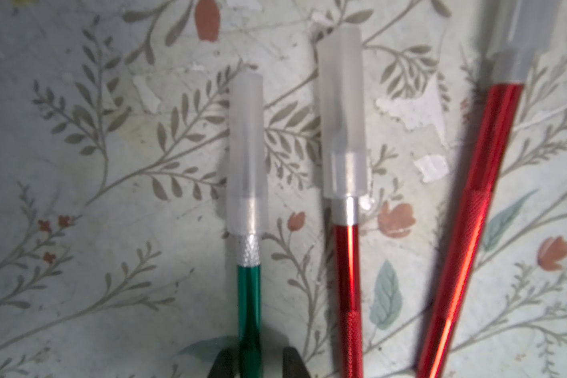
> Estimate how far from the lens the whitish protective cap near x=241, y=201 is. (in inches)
Approximately 3.1 inches
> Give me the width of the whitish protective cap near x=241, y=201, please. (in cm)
Approximately 1.0 centimetres
